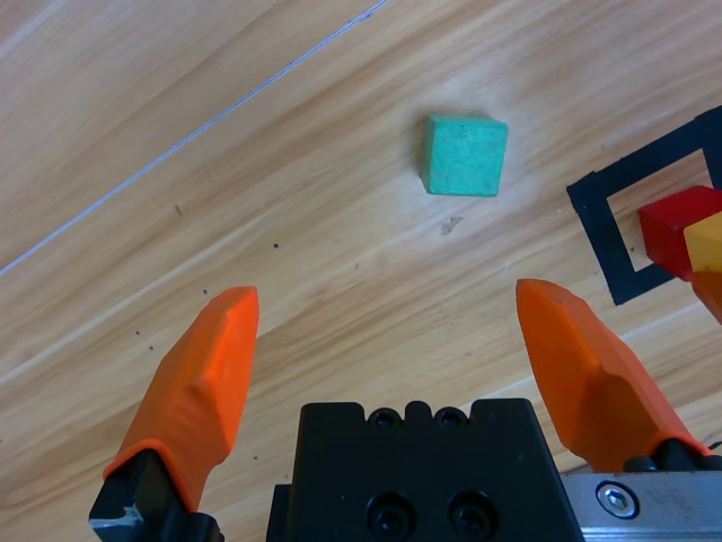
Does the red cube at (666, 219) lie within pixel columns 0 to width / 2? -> No.
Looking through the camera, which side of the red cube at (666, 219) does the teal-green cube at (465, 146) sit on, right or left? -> Left.
